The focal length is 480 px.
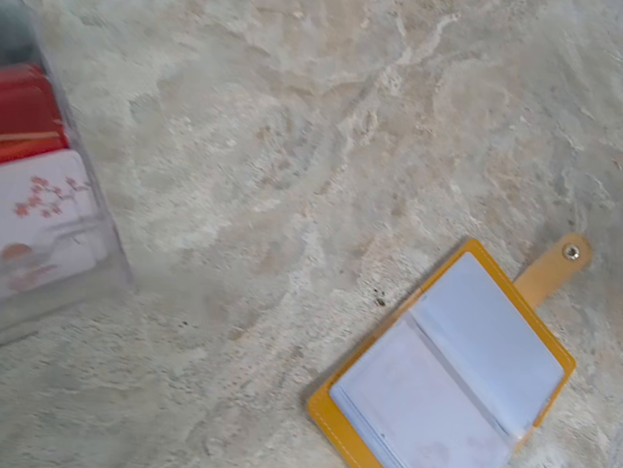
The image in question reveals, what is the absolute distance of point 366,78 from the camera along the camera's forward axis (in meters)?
0.363

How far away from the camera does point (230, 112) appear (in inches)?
12.49

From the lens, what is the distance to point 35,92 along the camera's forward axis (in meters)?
0.218

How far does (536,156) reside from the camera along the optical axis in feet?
1.247

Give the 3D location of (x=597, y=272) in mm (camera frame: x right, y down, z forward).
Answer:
(215, 28, 348)

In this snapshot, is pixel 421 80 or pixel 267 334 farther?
pixel 421 80

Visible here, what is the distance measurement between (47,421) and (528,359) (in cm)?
26.5

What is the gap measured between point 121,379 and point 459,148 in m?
0.270

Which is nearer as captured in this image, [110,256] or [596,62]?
[110,256]

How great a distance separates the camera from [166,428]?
231mm

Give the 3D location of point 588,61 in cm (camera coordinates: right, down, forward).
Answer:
(26.3, -15.0, 45.2)

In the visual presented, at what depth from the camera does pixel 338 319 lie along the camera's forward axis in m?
0.278

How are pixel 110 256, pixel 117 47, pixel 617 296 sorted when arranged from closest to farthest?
pixel 110 256, pixel 117 47, pixel 617 296

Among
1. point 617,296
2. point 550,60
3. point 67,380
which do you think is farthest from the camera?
point 550,60

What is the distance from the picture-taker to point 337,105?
34.4 cm

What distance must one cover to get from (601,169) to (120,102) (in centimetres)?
37.1

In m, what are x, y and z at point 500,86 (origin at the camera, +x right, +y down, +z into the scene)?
(0.158, -0.113, 0.401)

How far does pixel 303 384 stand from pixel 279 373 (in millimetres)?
14

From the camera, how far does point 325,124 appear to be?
33.5 centimetres

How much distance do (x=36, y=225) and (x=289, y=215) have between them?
5.21 inches

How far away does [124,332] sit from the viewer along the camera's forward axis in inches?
9.61

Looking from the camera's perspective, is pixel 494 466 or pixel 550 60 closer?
pixel 494 466

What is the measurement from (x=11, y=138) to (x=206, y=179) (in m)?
0.101
